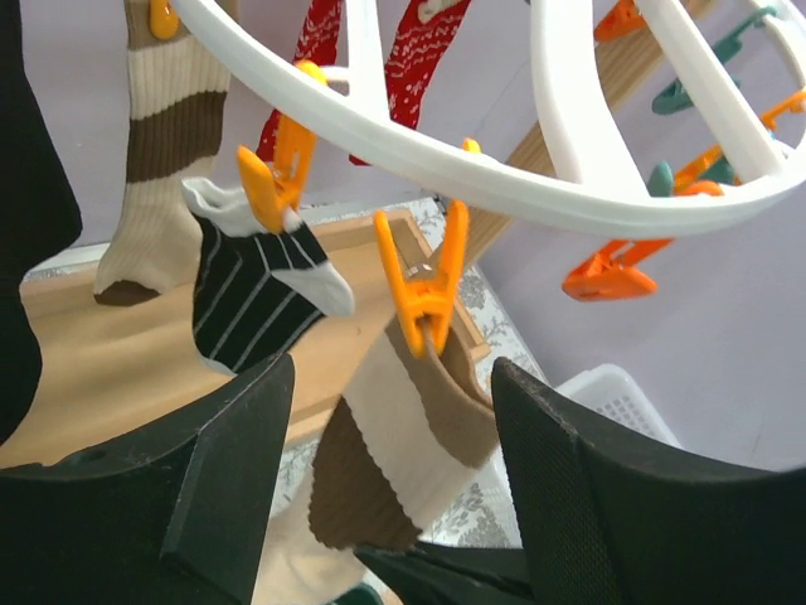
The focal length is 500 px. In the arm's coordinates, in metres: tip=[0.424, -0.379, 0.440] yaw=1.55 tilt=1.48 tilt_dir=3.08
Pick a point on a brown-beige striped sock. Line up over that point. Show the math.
Brown-beige striped sock: at (409, 434)
Going straight down, the gripper lands at: (212, 550)
Error right in the picture ≈ 0.029 m
Error up in the picture ≈ -0.001 m
Picture right, in the arm's axes = (cos(yaw), sin(yaw)) = (cos(1.55), sin(1.55)) = (0.021, 1.000)
Picture up, in the arm's axes = (-sin(yaw), cos(yaw)) = (-1.000, 0.021)
Move = error right · picture right + error up · picture up = 0.029 · (0.021, 1.000) + (-0.001) · (-1.000, 0.021) = (0.002, 0.029) m
Goal = tip + move = (0.424, -0.379) + (0.002, 0.029) = (0.426, -0.350) m
Distance to move = √(0.002² + 0.029²) = 0.029 m
Lined up before the move (within 0.02 m)? 0.029 ≥ 0.02, so no
